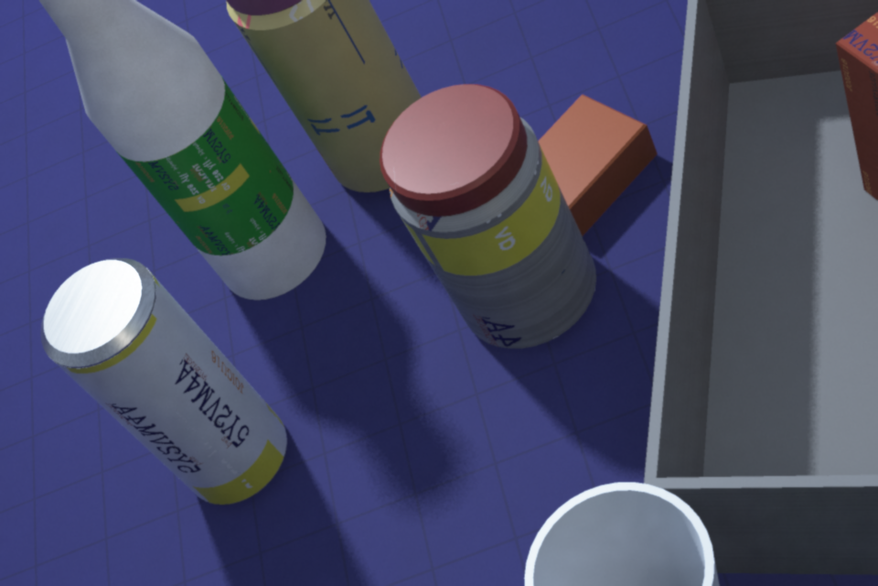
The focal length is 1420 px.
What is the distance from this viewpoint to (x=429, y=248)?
1.981 ft

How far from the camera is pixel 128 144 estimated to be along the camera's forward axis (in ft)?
2.098

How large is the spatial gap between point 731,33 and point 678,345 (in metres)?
0.187

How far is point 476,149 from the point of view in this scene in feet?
1.890

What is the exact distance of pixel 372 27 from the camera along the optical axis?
2.230 ft

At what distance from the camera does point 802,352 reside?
0.604m

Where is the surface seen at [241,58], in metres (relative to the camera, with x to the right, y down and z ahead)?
(-0.118, -0.140, 0.850)

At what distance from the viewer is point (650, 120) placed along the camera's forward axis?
0.710 meters

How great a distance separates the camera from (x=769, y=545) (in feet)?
1.757

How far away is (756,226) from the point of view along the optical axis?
648mm

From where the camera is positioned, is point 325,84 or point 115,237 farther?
point 115,237

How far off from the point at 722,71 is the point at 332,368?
236 mm

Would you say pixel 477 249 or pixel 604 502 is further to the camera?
pixel 477 249

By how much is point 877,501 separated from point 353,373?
10.86 inches

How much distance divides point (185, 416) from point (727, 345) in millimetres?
235

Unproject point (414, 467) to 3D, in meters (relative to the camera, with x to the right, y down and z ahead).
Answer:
(-0.011, 0.079, 0.643)
